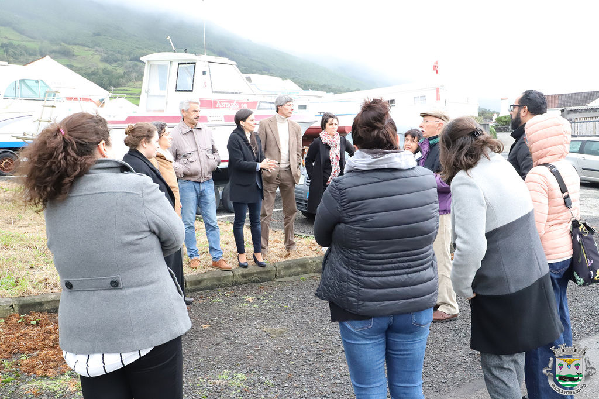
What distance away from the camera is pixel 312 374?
379 cm

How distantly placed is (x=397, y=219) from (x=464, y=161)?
0.59 metres

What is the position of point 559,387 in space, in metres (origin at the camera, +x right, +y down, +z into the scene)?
(1.63, 1.18, 3.06)

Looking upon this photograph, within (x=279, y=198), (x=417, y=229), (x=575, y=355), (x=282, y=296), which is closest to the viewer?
(x=417, y=229)

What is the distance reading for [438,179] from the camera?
449cm

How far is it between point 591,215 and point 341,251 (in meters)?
10.3

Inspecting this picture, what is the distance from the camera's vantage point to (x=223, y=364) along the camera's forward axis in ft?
12.9

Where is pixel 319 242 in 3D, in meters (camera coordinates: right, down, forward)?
(0.10, 0.23, 2.57)

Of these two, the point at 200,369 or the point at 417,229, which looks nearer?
the point at 417,229

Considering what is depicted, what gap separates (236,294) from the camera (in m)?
5.61

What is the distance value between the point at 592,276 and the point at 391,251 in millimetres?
1577

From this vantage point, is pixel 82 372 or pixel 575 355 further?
pixel 575 355

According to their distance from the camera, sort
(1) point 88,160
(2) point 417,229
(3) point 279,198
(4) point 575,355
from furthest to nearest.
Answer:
(3) point 279,198
(4) point 575,355
(2) point 417,229
(1) point 88,160

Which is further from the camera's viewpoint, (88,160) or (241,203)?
(241,203)

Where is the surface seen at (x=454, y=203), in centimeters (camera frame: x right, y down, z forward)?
(85, 2, 267)

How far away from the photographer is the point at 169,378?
7.32 ft

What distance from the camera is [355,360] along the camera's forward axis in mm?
2453

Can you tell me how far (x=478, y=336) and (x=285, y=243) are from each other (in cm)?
450

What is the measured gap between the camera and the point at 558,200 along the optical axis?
3090mm

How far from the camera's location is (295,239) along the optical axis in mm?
7871

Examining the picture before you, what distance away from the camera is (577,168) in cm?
1630

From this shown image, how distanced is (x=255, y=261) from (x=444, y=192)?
8.86ft

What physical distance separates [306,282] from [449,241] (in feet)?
6.39
